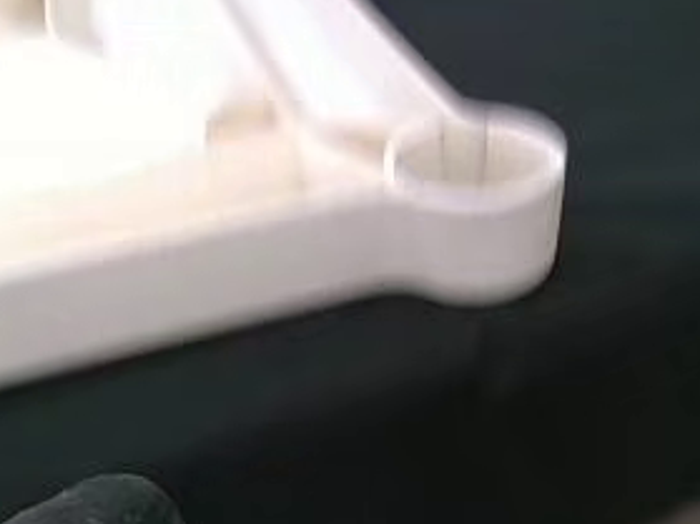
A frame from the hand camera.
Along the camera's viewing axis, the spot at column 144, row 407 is 12.5 in out.
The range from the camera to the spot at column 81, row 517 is 3.3 in.
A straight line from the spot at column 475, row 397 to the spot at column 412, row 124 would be 3.8 in long.
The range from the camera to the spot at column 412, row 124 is 14.1 in.
